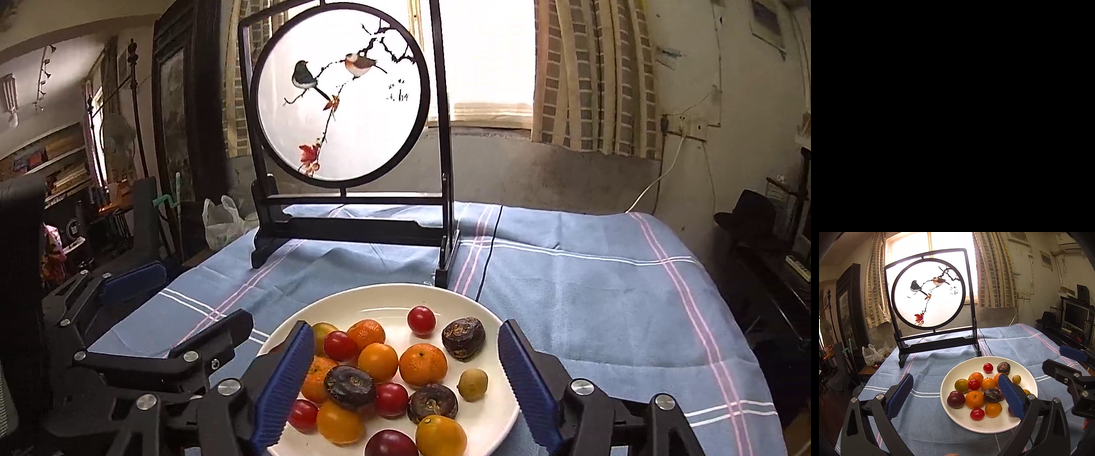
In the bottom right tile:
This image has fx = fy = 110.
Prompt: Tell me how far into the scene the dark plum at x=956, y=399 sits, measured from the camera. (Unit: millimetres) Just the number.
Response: 210

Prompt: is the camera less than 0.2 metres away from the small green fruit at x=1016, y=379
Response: No

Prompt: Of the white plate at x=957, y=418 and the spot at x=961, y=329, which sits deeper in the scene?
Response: spot at x=961, y=329

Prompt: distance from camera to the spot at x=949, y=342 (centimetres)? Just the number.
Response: 45.7

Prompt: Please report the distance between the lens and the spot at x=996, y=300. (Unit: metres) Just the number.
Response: 0.849

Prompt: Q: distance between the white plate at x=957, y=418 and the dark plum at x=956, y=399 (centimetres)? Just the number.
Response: 4.4

